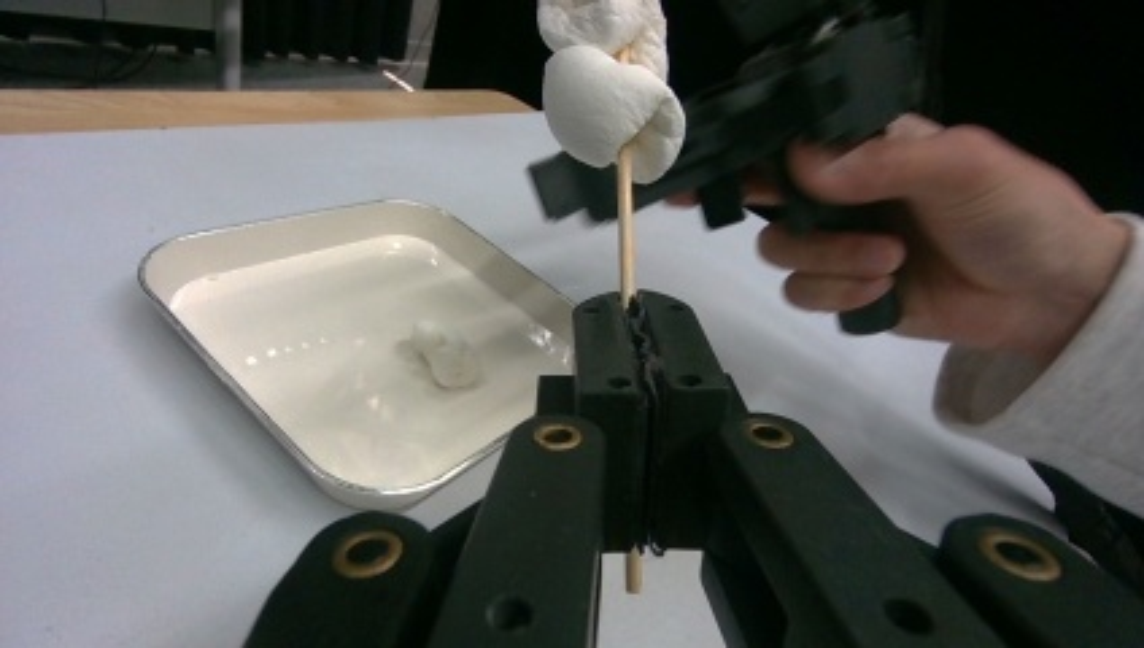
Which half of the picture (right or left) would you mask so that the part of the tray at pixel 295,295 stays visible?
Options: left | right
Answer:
right
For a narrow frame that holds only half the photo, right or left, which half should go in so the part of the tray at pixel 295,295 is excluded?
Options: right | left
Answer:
right
